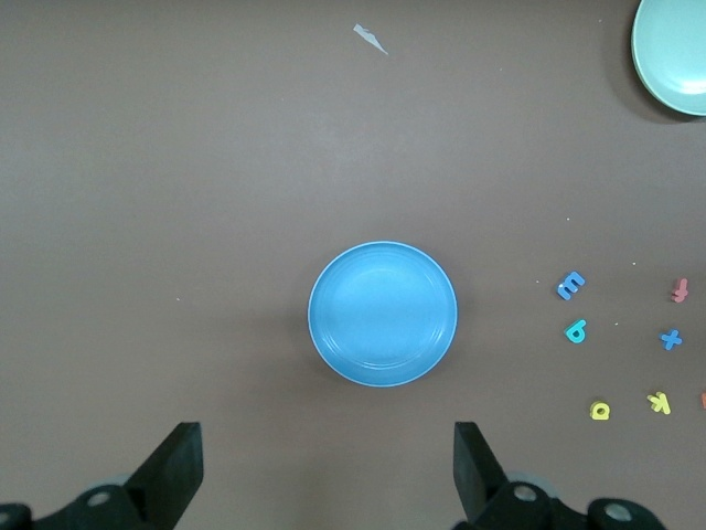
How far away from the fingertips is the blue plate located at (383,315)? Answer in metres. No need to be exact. about 0.42 m
